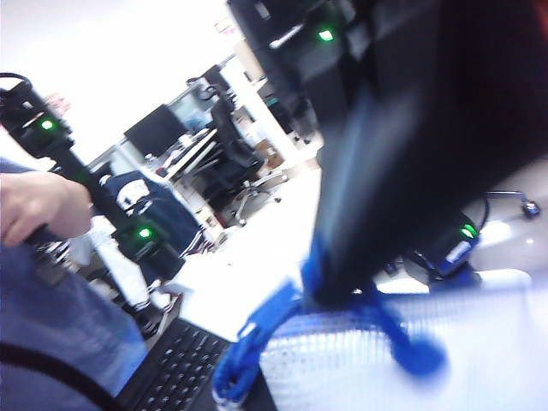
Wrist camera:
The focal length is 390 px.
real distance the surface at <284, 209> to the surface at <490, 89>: 120.9 inches
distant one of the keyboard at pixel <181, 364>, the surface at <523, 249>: the surface at <523, 249>
